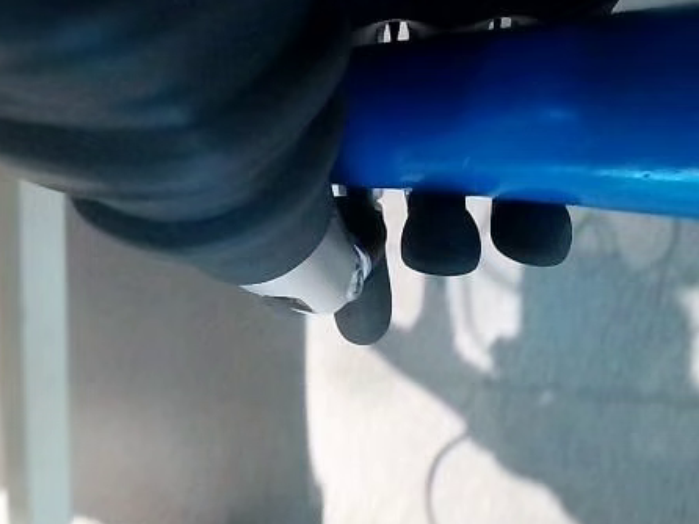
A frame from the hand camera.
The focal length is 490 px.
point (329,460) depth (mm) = 472
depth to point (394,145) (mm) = 102
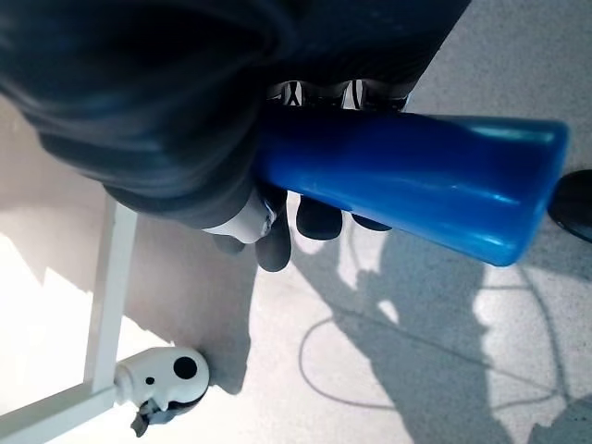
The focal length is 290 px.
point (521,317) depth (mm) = 347
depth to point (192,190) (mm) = 70
